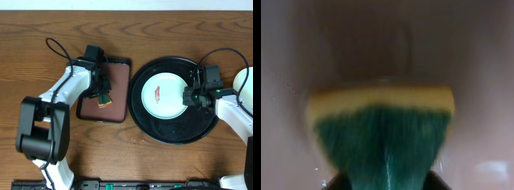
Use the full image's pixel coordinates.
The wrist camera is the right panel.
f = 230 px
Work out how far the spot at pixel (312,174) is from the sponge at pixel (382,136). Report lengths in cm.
approx 3.7 centimeters
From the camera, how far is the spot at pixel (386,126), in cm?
Depth: 8.7 centimeters.
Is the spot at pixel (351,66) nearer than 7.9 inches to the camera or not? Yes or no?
Yes
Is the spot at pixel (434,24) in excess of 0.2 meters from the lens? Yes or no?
No
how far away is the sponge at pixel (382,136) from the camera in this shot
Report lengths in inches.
Roughly 3.5 inches.
